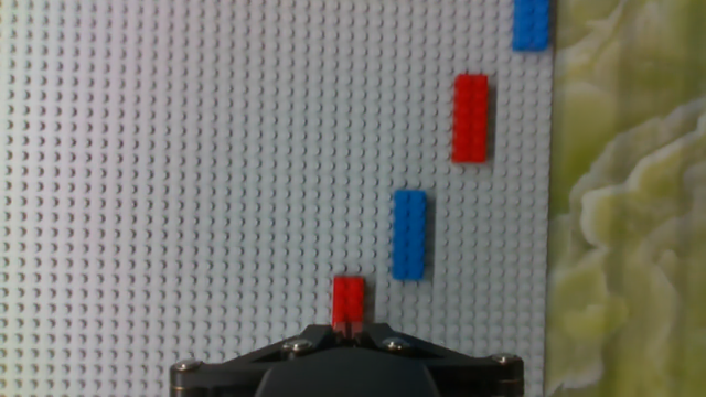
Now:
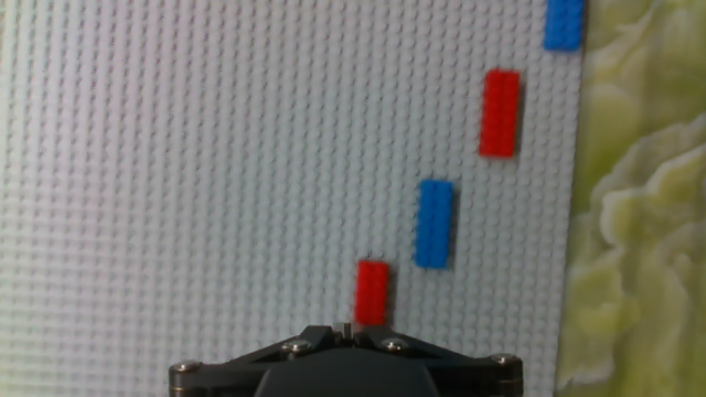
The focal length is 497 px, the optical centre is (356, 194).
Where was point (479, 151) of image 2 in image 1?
[451, 158]
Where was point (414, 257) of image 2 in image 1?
[391, 269]
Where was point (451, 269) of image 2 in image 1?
[430, 280]
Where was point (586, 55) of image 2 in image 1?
[557, 53]
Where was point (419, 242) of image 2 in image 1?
[396, 253]
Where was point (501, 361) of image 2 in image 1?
on the gripper
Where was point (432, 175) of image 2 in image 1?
[406, 185]
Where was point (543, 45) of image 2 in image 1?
[511, 46]
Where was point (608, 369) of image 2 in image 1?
[598, 372]
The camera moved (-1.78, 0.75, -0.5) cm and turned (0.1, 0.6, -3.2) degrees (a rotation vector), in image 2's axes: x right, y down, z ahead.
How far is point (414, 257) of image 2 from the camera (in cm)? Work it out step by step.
In image 1: (391, 269)
Lens distortion: small
With the camera's turn undone = (391, 269) rotated by (-0.1, -0.6, 3.2) degrees = (382, 272)
Shift in x = 382 - 414 = -32 px
Pixels from centre = 382 - 356 = 26 px
Depth = (focal length · move right - pixels from centre · move ahead) / shift = (497 · (-1.78) - 26 · (-0.5)) / (-32) = (-884.66 - (-13)) / (-32) = -871.66 / (-32) = 27.2 cm
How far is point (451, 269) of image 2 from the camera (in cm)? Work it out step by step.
In image 1: (430, 280)
Lens distortion: small
With the camera's turn undone = (430, 280) rotated by (-0.1, -0.6, 3.2) degrees = (420, 285)
Shift in x = 420 - 451 = -31 px
Pixels from centre = 420 - 356 = 64 px
Depth = (focal length · move right - pixels from centre · move ahead) / shift = (497 · (-1.78) - 64 · (-0.5)) / (-31) = (-884.66 - (-32)) / (-31) = -852.66 / (-31) = 27.5 cm
